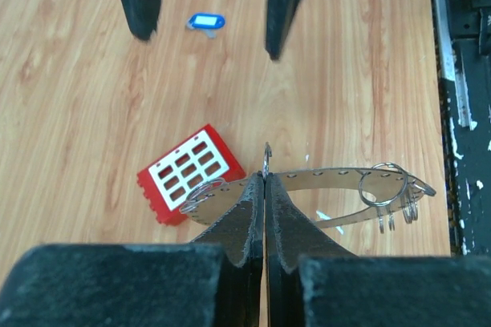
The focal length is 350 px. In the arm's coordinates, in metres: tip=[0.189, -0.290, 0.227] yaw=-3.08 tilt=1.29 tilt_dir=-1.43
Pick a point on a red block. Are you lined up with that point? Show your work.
Red block: pixel (199, 161)
Going straight down, the gripper lands at: (316, 239)
Error right in the image ≈ -0.115 m
Error up in the image ≈ 0.075 m
Image right, in the arm's axes = (cos(yaw), sin(yaw)) = (cos(-3.08), sin(-3.08)) = (-0.998, -0.062)
Image up, in the arm's axes = (-sin(yaw), cos(yaw)) = (0.062, -0.998)
Move = error right × image right + error up × image up = -0.115 × (-0.998, -0.062) + 0.075 × (0.062, -0.998) = (0.119, -0.068) m
Target = tip + move = (0.189, -0.290) + (0.119, -0.068) = (0.308, -0.358) m
Length of the move = √(0.119² + (-0.068)²) = 0.137 m
Lined up (within 0.02 m)? 0.137 ≥ 0.02, so no
